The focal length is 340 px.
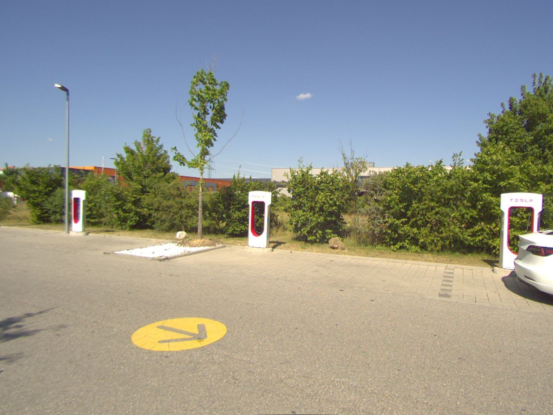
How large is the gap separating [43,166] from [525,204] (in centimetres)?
2289

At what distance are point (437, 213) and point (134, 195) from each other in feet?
43.7

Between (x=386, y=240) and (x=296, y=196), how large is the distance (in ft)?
12.0

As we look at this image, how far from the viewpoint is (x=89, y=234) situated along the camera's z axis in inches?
559

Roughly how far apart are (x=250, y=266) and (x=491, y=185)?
7630 mm

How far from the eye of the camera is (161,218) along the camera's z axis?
16708mm

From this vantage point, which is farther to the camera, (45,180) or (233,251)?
(45,180)

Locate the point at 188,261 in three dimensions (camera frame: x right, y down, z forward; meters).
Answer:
(-2.22, 1.31, 8.78)

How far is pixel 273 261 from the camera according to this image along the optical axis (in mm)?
8675

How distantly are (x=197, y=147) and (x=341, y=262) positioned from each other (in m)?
6.55

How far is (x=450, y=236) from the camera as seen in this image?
33.4 feet

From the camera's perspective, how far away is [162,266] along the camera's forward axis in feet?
26.0

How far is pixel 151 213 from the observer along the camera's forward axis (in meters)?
16.7

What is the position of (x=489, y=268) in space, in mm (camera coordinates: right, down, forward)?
(5004, 1381, 7670)

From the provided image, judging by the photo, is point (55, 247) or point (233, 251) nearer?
point (233, 251)

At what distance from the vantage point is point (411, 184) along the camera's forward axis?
10151 mm

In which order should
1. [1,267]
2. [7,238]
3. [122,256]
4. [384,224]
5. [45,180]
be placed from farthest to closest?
[45,180]
[7,238]
[384,224]
[122,256]
[1,267]

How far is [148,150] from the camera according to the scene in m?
21.6

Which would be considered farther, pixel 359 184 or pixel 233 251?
pixel 359 184

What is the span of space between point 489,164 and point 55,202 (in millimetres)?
21417

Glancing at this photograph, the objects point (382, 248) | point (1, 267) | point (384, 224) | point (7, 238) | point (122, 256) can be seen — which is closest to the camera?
point (1, 267)

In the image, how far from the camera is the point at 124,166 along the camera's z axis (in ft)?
71.1

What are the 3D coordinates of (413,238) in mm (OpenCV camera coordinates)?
(4565, 984, 11017)
